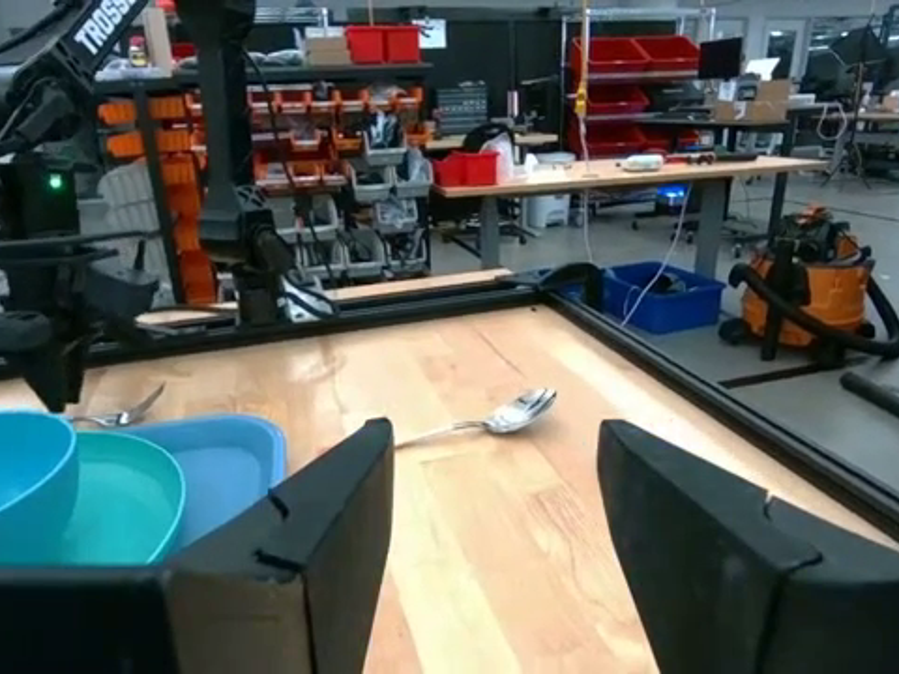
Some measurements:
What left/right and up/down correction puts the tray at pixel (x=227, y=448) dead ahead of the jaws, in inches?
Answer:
7.2 inches to the left; 7.9 inches down
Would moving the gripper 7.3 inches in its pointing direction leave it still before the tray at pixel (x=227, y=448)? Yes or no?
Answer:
yes
